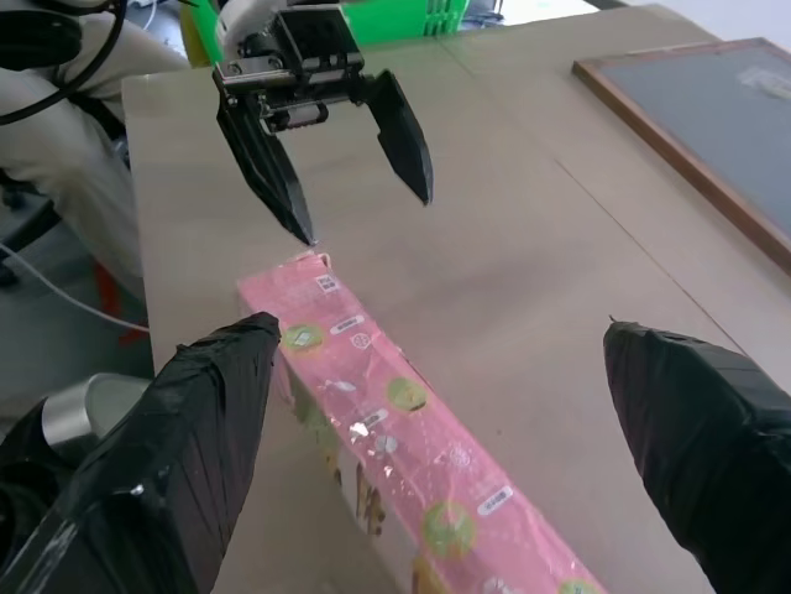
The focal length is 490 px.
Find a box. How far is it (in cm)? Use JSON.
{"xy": [443, 514], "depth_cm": 21.9}
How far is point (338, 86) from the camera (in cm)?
26.1
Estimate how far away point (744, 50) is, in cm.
62.1
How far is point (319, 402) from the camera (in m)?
0.253
